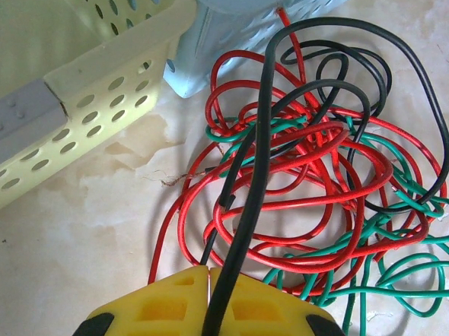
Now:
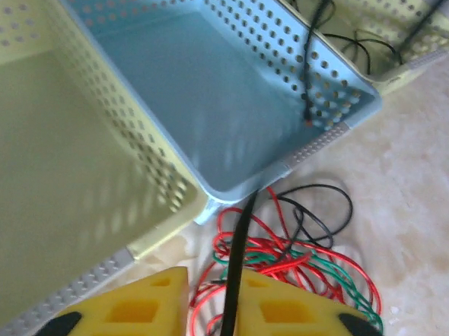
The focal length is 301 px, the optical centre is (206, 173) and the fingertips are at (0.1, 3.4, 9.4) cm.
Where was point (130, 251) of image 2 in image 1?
[51, 87]
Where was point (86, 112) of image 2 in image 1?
out of view
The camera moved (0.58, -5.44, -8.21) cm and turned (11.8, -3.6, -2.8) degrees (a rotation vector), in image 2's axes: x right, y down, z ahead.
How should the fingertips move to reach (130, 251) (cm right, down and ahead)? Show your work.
In image 1: (51, 87)
Lens distortion: small
Corrected for the turn = (51, 87) rotated by (-11.8, 3.6, 2.8) degrees = (82, 146)
Parallax in y = 146 − 251 = -105 px
Pixels from centre = 146 − 173 = -27 px
Depth = (focal length × move down − pixels from centre × move ahead) / parallax = (301 × (-5.44) − (-27) × (-8.21)) / (-105) = (-1637.44 − 221.67) / (-105) = -1859.11 / (-105) = 17.7 cm
Right of the camera = (x − centre x) × depth / focal length = (130 − 206) × 17.7 / 301 = -4.5 cm
Down from the camera = (y − centre y) × depth / focal length = (251 − 173) × 17.7 / 301 = 4.6 cm
Offset = (right, down, depth) − fingertips = (-4.5, 4.6, 17.7) − (0.1, 3.4, 9.4) = (-4.6, 1.2, 8.3) cm
Between the fingers? no
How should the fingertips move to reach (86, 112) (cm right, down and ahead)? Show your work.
In image 1: out of view, so can't triangulate
Depth ≈ 31.0 cm
Right of the camera = (x − centre x) × depth / focal length = (86 − 206) × 31.0 / 301 = -12.4 cm
Down from the camera = (y − centre y) × depth / focal length = (112 − 173) × 31.0 / 301 = -6.3 cm
Offset = (right, down, depth) − fingertips = (-12.4, -6.3, 31.0) − (0.1, 3.4, 9.4) = (-12.5, -9.7, 21.6) cm
Between the fingers? no
